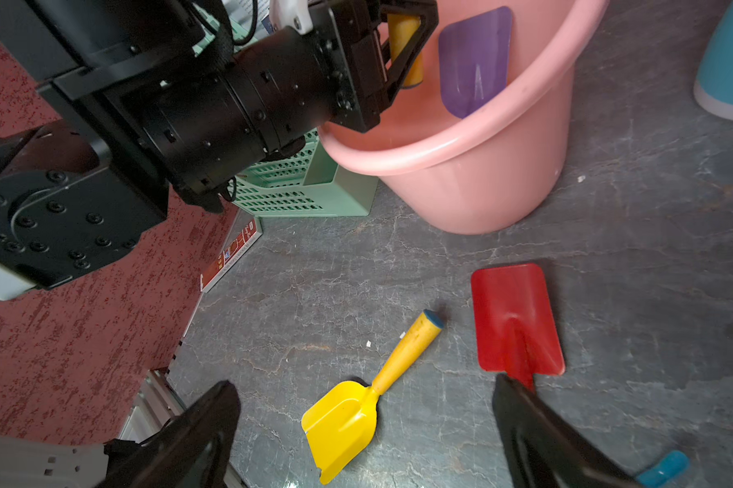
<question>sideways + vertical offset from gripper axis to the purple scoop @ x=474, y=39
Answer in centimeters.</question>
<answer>Right by 10.5 cm, then up by 13.0 cm</answer>
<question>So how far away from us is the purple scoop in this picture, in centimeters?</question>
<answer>26.2 cm</answer>
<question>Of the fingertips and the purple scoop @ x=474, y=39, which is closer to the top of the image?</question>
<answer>The purple scoop @ x=474, y=39</answer>
